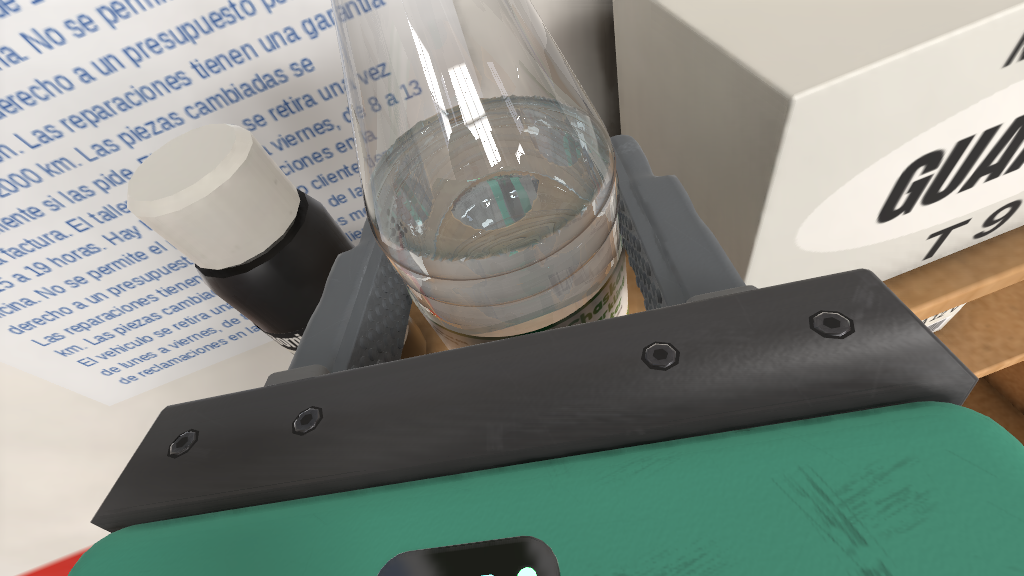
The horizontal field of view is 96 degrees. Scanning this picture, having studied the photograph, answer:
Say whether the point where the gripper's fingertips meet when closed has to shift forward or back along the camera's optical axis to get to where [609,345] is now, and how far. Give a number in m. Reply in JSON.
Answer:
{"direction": "back", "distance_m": 0.087}

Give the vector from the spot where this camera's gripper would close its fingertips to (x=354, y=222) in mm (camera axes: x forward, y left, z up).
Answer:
(151, 100, 12)

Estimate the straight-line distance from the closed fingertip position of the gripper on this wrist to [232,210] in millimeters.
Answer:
93

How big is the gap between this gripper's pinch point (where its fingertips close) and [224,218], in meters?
0.10

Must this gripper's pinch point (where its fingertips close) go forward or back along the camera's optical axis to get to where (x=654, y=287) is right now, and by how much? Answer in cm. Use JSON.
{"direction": "back", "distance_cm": 5.7}

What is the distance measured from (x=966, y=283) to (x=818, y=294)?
0.24 m

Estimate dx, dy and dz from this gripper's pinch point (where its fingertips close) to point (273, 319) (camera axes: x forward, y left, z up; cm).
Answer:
(4.1, 9.7, -4.4)

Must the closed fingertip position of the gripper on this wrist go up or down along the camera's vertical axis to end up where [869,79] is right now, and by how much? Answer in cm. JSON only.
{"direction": "up", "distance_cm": 2.8}

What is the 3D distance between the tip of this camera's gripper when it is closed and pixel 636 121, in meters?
0.12

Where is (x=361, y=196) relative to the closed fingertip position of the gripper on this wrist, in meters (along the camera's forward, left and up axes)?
(0.138, 0.092, 0.026)

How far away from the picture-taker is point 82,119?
0.703 ft

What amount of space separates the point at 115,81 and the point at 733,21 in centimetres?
25.8

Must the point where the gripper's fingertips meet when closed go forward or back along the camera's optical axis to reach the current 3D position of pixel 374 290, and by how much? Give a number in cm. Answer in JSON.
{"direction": "back", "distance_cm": 3.7}

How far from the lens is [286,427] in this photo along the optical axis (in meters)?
0.07

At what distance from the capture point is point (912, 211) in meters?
0.19

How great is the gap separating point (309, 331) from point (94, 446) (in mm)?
445

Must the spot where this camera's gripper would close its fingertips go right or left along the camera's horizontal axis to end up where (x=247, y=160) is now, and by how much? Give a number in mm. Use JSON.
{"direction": "left", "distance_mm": 88}

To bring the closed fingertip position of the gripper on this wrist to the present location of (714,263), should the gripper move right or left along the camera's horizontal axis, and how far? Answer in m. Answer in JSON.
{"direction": "right", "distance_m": 0.040}

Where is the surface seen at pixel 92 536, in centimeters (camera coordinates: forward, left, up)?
(50.8, 46.2, -27.4)

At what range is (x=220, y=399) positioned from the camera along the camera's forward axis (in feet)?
0.25
